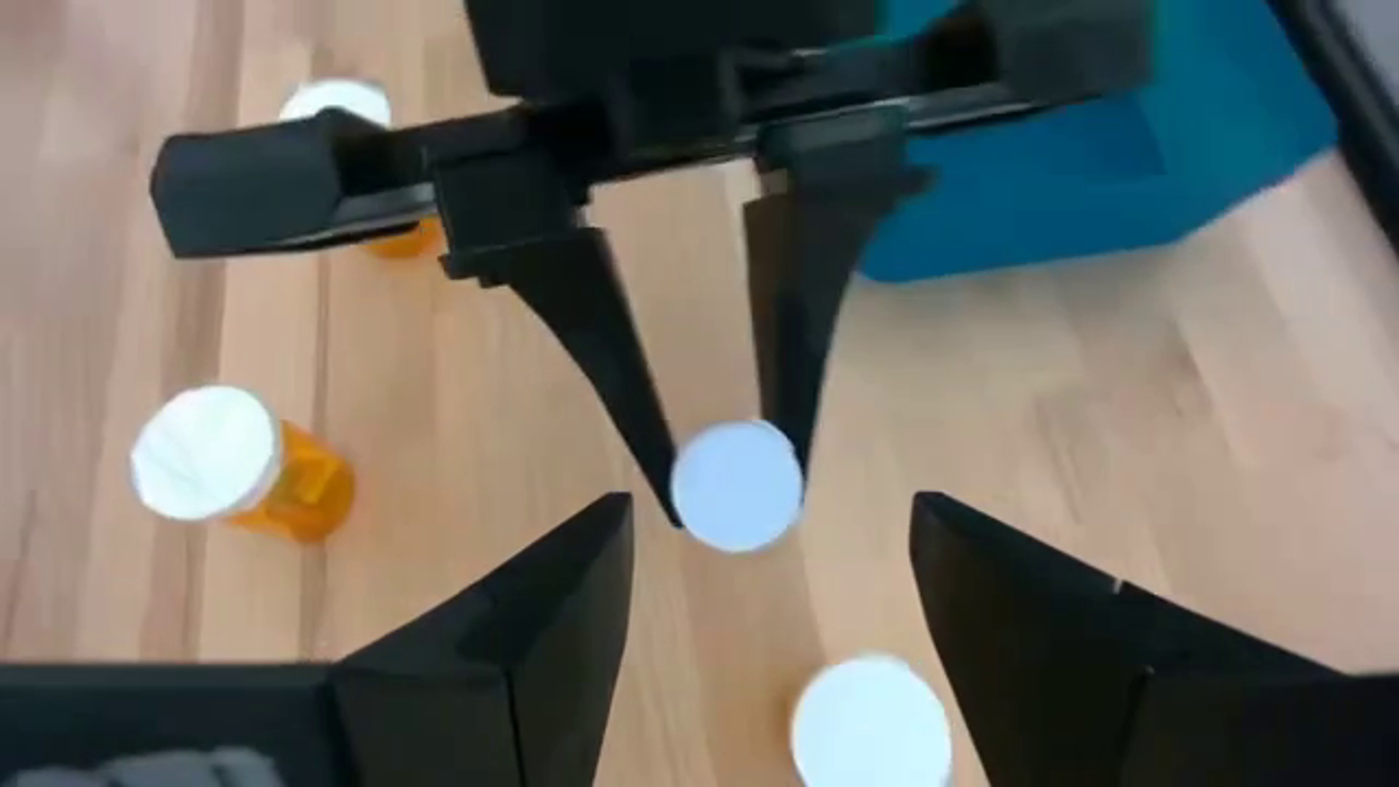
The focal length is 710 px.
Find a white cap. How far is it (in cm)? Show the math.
Location: (206, 451)
Edge pixels: (132, 454), (280, 454)
Size in the image = 280 - 132 = 148 px
True size: about 4.7 cm
Distance from the camera = focal length * true size / size in the image = 710 * 4.7 / 148 = 22.5 cm
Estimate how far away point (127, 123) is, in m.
0.351
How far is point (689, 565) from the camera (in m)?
0.277
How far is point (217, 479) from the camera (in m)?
0.222
